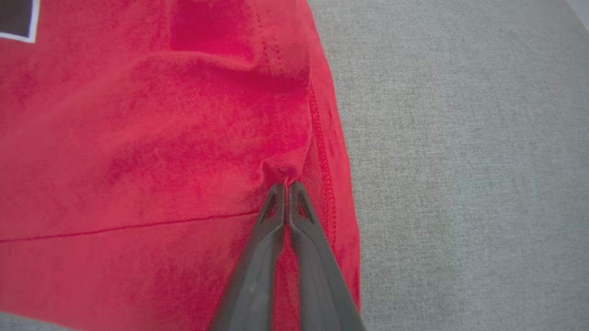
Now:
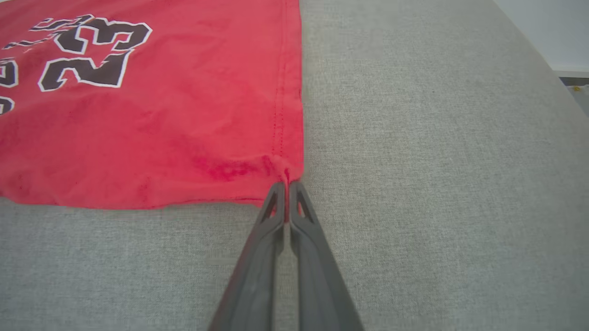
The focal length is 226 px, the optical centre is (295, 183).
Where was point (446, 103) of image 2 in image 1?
[477, 55]
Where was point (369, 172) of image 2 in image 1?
[386, 136]
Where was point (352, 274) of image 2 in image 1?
[364, 262]
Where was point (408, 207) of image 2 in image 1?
[432, 181]
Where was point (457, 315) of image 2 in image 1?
[481, 306]
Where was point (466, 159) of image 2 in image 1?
[500, 124]
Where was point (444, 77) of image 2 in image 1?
[475, 23]
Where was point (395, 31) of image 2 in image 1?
out of view
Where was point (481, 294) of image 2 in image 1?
[508, 282]
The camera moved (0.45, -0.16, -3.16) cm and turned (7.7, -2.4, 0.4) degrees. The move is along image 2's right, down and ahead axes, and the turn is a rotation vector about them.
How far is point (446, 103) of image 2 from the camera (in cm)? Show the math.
Same point in image 1: (477, 55)
Lens distortion: too large to triangulate
Depth ~ 18.5 cm
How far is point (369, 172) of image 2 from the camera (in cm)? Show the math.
Same point in image 1: (386, 136)
Lens distortion: small
Corrected for the turn = (386, 136) rotated by (-7.7, 2.4, -0.4) degrees = (395, 166)
Parallax in x = 395 - 369 = 26 px
Pixels from centre = 395 - 295 = 100 px
Depth = (focal length * move right - pixels from centre * move ahead) / parallax = (226 * 0.45 - 100 * (-3.16)) / 26 = (101.7 - (-316)) / 26 = 417.7 / 26 = 16.1 cm
